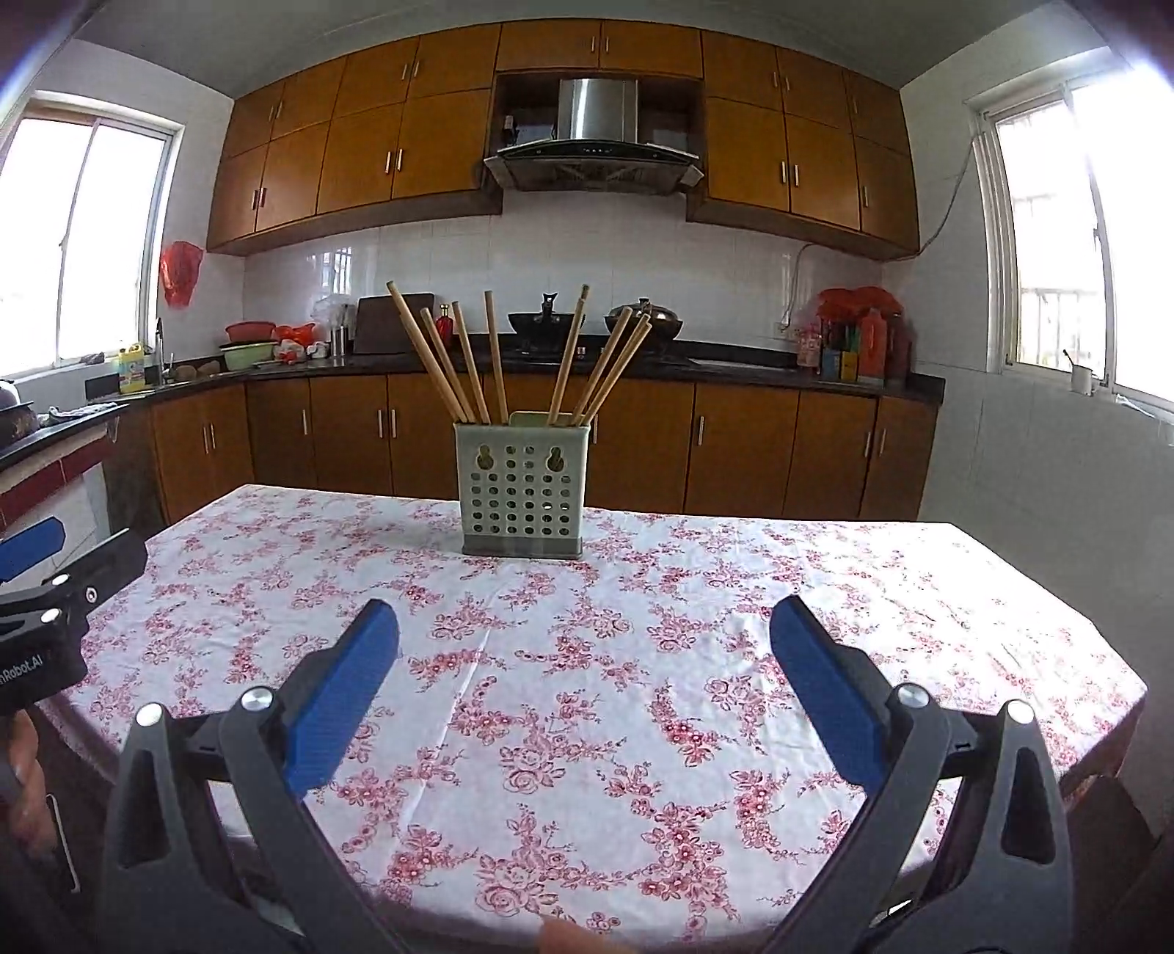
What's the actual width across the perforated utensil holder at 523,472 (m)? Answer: 0.126 meters.
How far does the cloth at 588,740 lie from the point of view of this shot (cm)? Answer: 24.2 centimeters.
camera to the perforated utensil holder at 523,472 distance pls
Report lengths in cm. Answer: 43.9 centimeters.
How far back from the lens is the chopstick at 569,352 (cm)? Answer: 38.3 centimeters.
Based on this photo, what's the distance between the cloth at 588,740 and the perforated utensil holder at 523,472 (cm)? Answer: 26.5 centimeters.
